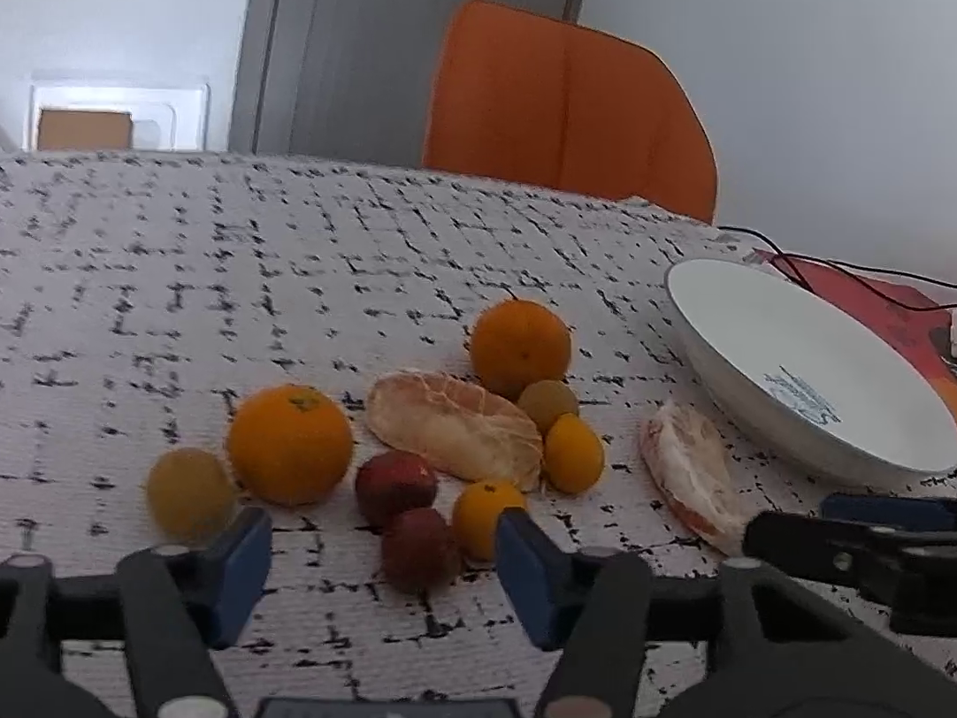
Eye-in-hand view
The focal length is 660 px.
- which nearer the round white plate vs the dull yellow-green round fruit located at (189, 492): the dull yellow-green round fruit
- Distance (the round white plate located at (789, 363), the round orange fruit located at (287, 439)): 336 mm
- width of the small dark red bumpy fruit located at (420, 559): 21 mm
- the small dark red bumpy fruit located at (420, 559) depth estimate: 180 mm
- the small dark red bumpy fruit located at (420, 559) to the dull yellow-green round fruit located at (189, 492) straight line: 68 mm
- the round orange fruit located at (287, 439) camera distance: 194 mm
- the round orange fruit located at (287, 439) width, estimated: 38 mm
